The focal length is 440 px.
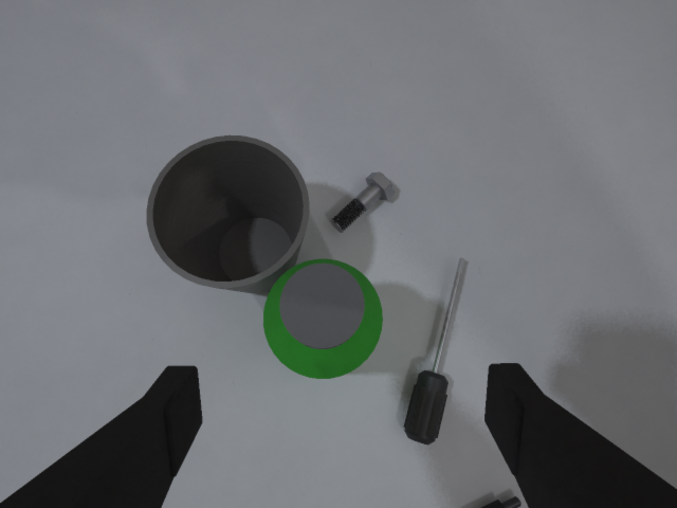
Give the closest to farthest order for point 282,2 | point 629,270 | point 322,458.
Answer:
point 322,458, point 629,270, point 282,2

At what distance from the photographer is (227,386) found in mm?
272

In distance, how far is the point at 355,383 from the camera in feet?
0.90

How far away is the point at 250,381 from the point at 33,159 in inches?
8.58

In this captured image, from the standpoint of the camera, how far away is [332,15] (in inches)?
13.47

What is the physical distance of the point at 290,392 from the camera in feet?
0.89

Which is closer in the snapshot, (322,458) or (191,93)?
(322,458)

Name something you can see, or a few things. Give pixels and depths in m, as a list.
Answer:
- cup (229, 214): 0.279 m
- screwdriver (432, 386): 0.257 m
- bottle (323, 319): 0.153 m
- bolt (364, 200): 0.289 m

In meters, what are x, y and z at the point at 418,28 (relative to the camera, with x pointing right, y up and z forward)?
(0.062, 0.176, 0.341)

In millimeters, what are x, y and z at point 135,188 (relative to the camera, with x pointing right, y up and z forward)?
(-140, 45, 302)

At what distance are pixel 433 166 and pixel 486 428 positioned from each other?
17.7 cm

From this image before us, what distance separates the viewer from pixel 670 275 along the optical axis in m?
0.30

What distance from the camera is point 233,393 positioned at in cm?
27.1

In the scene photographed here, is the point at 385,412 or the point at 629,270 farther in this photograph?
the point at 629,270

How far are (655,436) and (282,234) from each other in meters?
0.27

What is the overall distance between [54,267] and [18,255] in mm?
26

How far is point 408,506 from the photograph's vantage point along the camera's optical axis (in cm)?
25.8

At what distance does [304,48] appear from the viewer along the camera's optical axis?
334mm
